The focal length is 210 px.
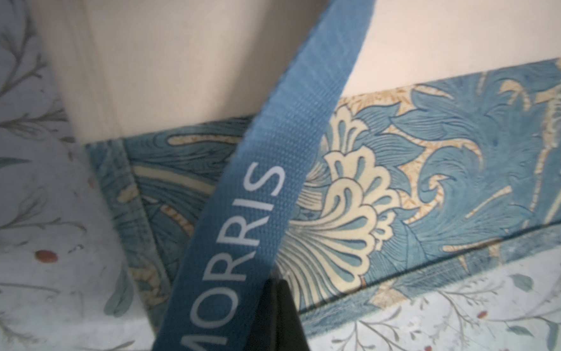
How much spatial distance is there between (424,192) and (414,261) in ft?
0.121

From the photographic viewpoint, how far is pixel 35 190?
83 mm

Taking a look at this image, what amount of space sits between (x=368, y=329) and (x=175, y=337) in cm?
10.6

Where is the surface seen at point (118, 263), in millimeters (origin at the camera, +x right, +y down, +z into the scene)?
(-73, 37, 95)

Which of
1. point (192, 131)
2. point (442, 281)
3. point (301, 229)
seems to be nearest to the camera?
point (192, 131)

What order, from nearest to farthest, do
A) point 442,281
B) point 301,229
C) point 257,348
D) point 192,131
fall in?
point 257,348 → point 192,131 → point 301,229 → point 442,281

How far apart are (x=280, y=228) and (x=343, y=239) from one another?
0.037 m

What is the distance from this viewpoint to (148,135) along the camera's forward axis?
0.081 metres

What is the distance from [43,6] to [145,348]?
0.456 ft

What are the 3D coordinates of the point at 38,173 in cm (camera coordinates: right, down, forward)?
(-9.6, -0.1, 8.2)

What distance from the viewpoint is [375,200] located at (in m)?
0.106

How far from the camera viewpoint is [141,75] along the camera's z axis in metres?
0.075

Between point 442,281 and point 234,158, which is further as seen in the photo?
point 442,281

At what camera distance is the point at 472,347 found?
0.154 metres

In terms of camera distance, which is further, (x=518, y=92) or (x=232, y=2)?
(x=518, y=92)

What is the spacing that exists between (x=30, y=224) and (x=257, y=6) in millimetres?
120

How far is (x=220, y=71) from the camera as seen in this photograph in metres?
0.078

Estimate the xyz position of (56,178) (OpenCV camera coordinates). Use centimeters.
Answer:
(-9.0, 0.1, 8.3)

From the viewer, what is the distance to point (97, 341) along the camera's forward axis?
0.329 feet

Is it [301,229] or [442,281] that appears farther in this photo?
[442,281]

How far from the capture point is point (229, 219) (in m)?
0.078

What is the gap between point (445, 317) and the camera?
5.58 inches

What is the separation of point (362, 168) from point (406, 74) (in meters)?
0.044
